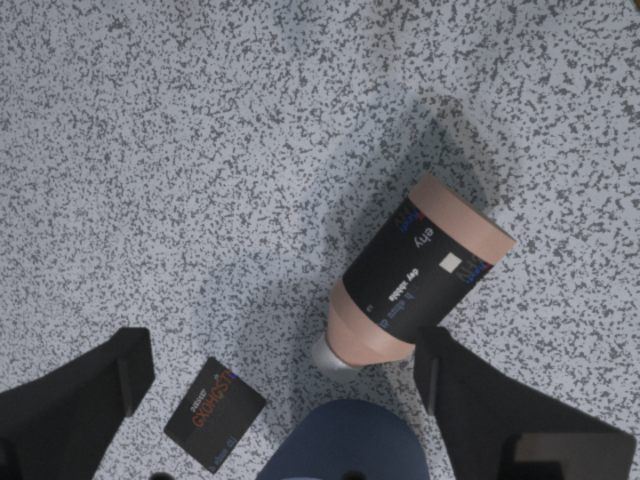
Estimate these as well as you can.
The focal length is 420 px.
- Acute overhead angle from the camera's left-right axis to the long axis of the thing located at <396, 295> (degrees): 53
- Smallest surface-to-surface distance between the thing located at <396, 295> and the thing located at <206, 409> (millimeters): 76
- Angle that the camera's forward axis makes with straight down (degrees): 19
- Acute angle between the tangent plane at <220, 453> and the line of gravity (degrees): 90
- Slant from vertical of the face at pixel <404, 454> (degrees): 7
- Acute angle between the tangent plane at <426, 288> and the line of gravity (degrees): 76
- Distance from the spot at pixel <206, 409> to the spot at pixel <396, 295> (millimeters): 196
